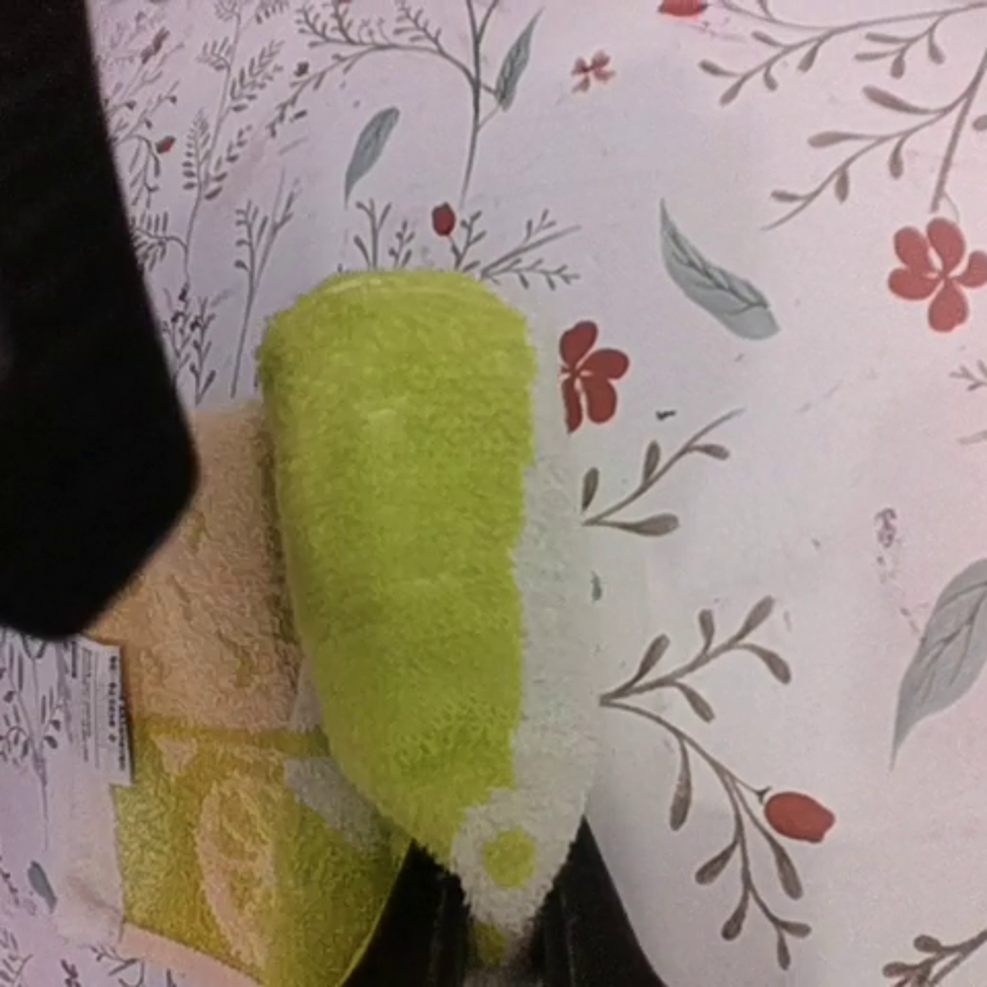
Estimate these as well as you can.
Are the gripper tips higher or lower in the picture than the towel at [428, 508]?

lower

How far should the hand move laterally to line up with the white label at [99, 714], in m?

0.088 meters to the left

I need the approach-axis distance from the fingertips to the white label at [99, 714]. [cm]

approx. 3.3 centimeters

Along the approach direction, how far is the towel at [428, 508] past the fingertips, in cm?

approx. 0.7 centimeters

